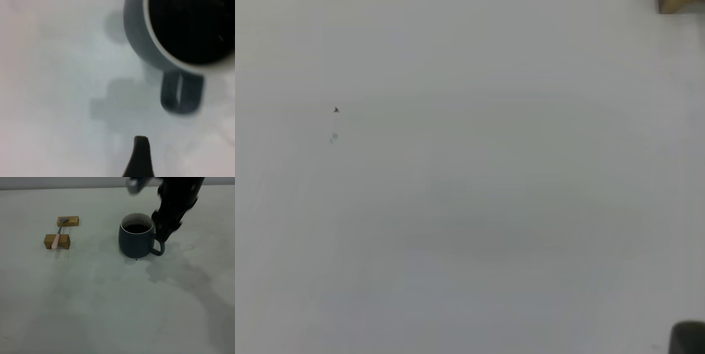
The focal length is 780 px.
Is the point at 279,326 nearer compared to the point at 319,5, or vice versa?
the point at 279,326

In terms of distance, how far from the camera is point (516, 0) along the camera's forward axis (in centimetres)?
58.5

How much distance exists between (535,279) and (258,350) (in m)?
0.172

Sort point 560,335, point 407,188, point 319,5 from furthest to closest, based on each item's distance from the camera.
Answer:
point 319,5 > point 407,188 > point 560,335

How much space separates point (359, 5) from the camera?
1.925ft

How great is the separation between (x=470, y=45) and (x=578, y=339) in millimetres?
226

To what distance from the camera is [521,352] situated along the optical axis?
18.33 inches

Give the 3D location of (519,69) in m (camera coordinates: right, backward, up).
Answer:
(0.035, -0.557, 0.075)

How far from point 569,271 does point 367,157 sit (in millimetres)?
154

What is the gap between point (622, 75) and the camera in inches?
21.75

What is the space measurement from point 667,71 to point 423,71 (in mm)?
172

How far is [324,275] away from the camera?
49.1 centimetres

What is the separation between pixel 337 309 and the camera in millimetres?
481

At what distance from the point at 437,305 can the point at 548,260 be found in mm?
75

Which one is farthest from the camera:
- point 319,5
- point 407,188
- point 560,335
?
point 319,5

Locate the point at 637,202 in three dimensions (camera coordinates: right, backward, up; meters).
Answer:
(0.109, -0.507, -0.017)

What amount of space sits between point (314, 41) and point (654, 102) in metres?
0.244

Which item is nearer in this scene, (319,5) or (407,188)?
(407,188)

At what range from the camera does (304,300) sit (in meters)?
0.485

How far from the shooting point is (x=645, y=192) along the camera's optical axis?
0.510m

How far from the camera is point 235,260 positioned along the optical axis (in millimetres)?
498

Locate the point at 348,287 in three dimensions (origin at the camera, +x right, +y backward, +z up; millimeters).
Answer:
(-75, -487, -68)
